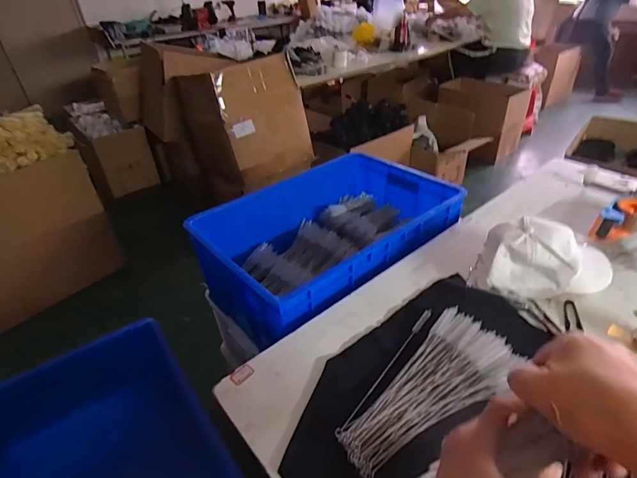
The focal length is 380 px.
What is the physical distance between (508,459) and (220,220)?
31.39 inches

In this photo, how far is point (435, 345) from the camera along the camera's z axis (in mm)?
612

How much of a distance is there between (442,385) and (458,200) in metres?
0.526

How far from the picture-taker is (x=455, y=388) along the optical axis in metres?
0.552

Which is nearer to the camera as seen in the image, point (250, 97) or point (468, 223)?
point (468, 223)

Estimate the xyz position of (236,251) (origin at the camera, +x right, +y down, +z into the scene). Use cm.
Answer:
(-21.7, 3.3, 101.8)

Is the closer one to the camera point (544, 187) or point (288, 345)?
point (288, 345)

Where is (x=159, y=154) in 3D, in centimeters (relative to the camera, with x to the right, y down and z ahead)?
(-90.7, -48.0, 218.7)

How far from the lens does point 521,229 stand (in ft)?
2.325

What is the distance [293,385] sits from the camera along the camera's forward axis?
59.6 cm

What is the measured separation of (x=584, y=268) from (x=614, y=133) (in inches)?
66.25

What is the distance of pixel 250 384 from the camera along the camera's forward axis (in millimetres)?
605

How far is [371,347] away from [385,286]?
0.514ft

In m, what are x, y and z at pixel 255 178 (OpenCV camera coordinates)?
(-0.285, -0.273, 1.733)

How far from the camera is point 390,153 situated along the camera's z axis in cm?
203.5

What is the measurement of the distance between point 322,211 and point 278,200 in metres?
0.151

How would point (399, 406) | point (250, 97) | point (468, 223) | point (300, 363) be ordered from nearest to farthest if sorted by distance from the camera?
point (399, 406)
point (300, 363)
point (468, 223)
point (250, 97)

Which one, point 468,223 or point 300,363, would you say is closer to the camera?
point 300,363

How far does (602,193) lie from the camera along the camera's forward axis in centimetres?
104.4

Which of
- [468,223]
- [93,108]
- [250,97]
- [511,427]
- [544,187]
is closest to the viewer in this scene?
[511,427]

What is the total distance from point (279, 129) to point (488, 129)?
1639mm

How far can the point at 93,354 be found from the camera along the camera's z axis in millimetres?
917

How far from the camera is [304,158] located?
1829 millimetres
